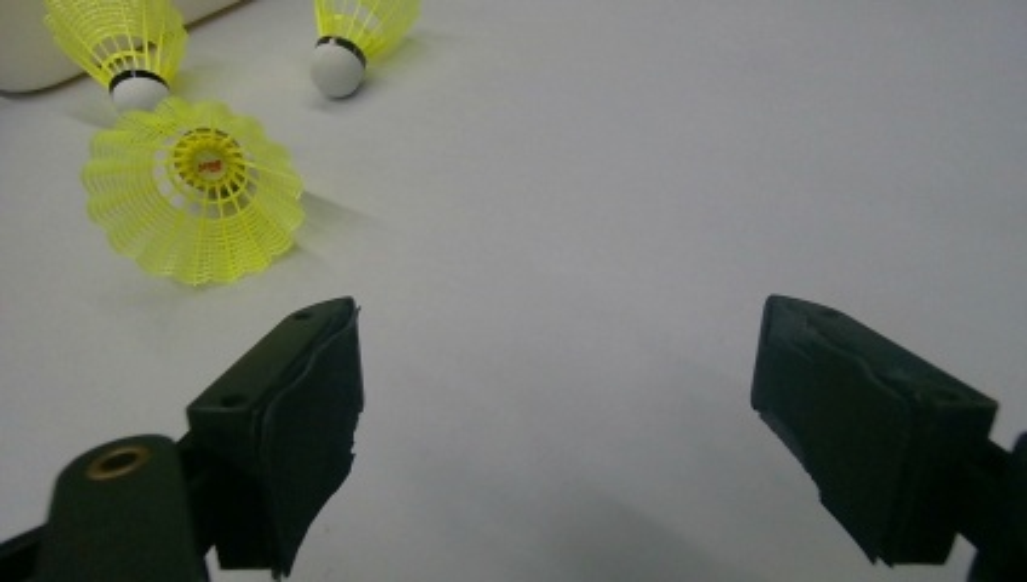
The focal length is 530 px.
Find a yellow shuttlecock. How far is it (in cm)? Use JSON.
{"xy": [194, 187], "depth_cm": 20.3}
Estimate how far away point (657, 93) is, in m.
0.257
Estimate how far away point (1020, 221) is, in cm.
18.0
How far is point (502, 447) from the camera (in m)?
0.142
